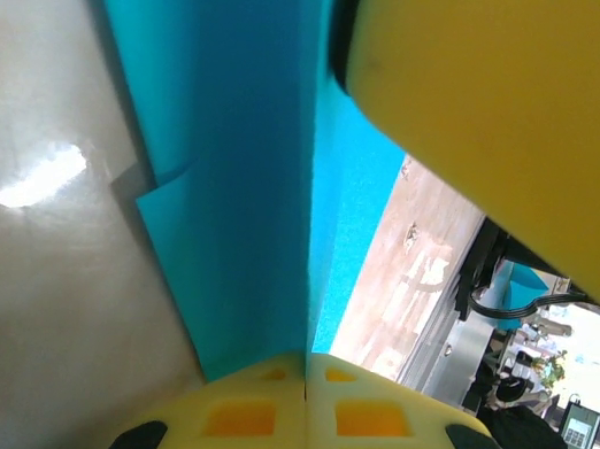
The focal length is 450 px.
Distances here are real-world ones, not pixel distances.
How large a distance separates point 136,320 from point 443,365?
14.83 inches

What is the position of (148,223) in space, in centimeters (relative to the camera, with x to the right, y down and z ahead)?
(-2.1, 0.0, 6.4)

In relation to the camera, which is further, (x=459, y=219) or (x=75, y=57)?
(x=459, y=219)

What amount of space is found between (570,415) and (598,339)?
45.67 inches

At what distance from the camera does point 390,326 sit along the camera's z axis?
204 millimetres

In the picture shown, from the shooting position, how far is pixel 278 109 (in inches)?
2.43

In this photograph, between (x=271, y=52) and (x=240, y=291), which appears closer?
(x=271, y=52)

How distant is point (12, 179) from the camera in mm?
48

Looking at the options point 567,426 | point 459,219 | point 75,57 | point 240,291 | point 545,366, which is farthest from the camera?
point 545,366

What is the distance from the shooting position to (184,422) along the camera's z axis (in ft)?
0.212

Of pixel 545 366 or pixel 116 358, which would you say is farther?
pixel 545 366

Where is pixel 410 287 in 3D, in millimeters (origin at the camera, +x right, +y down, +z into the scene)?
(52, 30, 214)

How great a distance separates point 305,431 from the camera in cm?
6.3

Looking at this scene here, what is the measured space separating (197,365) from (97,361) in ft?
0.080

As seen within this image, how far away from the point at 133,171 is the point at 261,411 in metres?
0.042

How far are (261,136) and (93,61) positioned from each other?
0.077 ft

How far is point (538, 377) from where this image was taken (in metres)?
3.857

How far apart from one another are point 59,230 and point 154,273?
18 millimetres

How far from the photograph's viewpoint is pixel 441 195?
212 millimetres

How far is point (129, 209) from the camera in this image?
6.2cm

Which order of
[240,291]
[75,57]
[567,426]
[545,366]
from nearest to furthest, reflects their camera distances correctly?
[75,57] < [240,291] < [567,426] < [545,366]

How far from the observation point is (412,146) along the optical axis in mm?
44

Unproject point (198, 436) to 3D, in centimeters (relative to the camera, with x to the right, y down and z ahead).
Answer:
(-1.4, 2.9, 6.2)
